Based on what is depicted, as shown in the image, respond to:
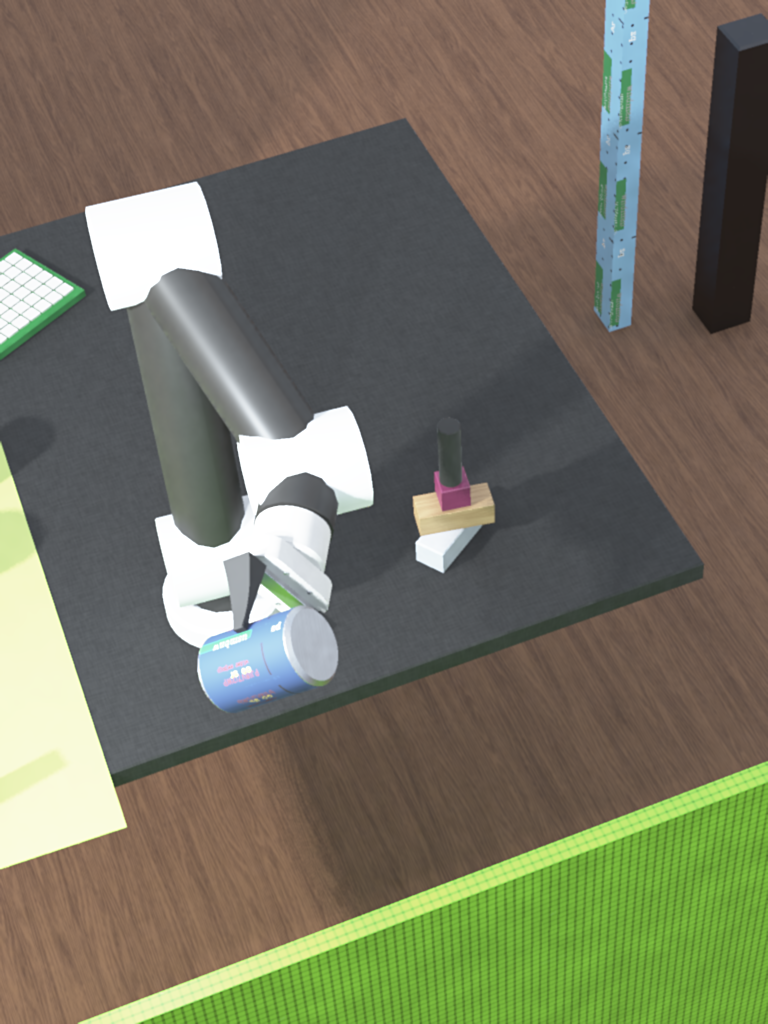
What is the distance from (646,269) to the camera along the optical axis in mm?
3812

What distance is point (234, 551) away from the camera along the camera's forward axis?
2107 millimetres

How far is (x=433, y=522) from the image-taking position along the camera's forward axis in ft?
7.277

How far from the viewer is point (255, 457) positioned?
1895mm

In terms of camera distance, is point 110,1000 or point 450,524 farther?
point 110,1000

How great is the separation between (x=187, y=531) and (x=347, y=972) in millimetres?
504

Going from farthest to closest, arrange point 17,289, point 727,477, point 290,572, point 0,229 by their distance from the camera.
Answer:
point 0,229
point 727,477
point 17,289
point 290,572

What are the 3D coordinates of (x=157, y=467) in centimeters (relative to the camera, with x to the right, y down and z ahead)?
(-26.6, -5.2, 236.5)

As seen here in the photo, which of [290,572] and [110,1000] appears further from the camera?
[110,1000]

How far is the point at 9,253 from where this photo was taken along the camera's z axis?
2605mm

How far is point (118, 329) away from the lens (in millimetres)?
2523

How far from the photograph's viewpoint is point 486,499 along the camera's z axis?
2.223 m

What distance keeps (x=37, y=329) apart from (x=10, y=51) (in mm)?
2040

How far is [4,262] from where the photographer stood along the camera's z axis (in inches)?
101.95

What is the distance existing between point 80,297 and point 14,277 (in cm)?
9.2

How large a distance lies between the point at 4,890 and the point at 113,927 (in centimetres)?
18.2

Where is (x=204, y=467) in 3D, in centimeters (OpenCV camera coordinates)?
(-18.2, -4.5, 204.5)
